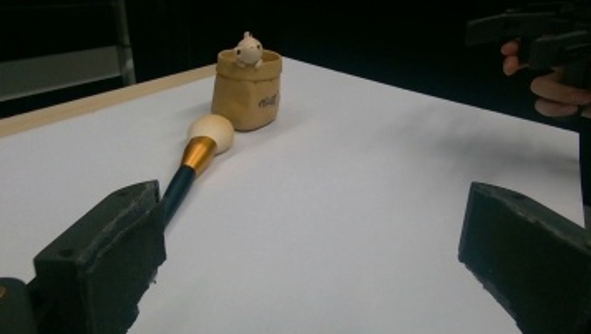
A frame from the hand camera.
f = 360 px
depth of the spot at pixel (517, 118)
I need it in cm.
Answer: 54.6 cm.
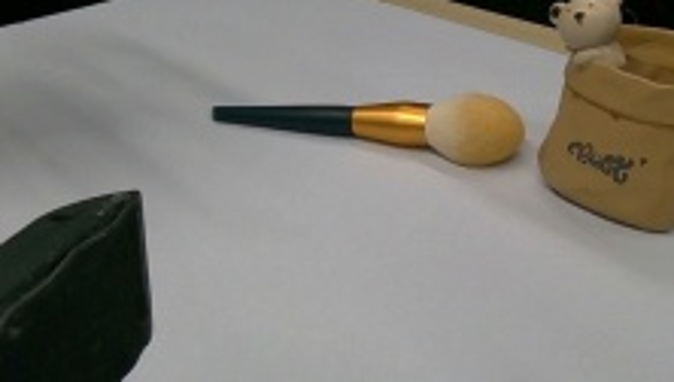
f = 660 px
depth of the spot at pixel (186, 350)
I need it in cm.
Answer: 26.4 cm.
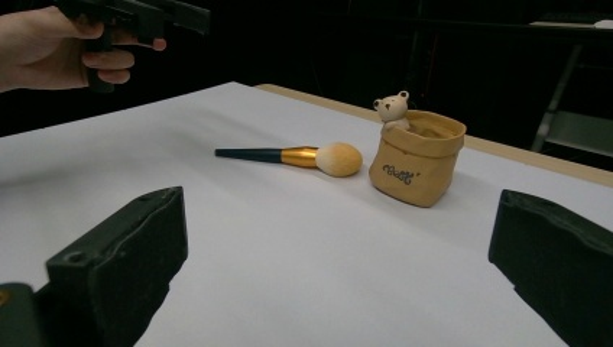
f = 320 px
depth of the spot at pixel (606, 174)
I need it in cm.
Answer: 40.7 cm.
